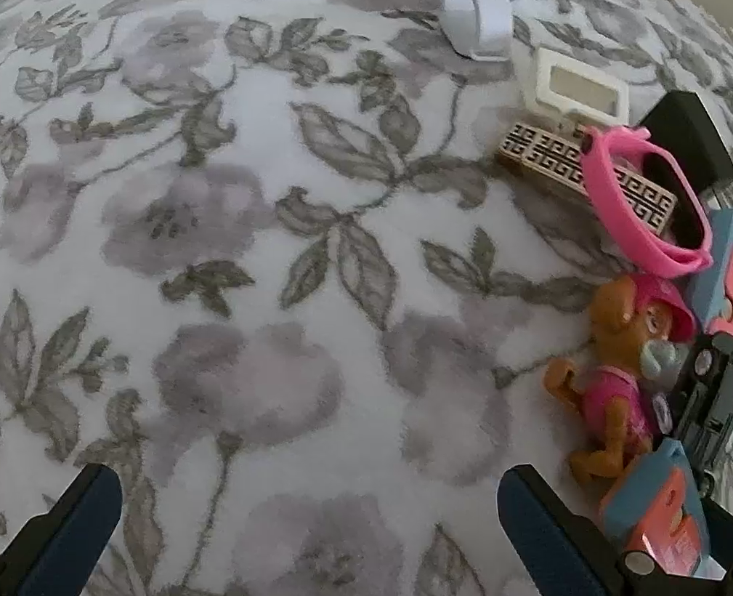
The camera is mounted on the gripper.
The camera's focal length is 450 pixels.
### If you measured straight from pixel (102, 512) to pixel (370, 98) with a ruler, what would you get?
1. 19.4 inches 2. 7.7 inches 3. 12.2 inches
2

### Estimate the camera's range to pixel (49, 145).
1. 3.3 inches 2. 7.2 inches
2

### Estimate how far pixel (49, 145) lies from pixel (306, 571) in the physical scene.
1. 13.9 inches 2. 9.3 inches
2

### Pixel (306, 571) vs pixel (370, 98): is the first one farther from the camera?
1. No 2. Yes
1

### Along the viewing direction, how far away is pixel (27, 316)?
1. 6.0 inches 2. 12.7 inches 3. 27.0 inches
1

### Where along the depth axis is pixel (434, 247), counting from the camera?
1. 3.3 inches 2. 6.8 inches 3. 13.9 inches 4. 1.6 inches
2

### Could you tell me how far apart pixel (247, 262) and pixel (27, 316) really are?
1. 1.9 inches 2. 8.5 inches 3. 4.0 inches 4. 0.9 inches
3

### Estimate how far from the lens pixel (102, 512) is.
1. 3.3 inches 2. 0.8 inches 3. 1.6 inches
1

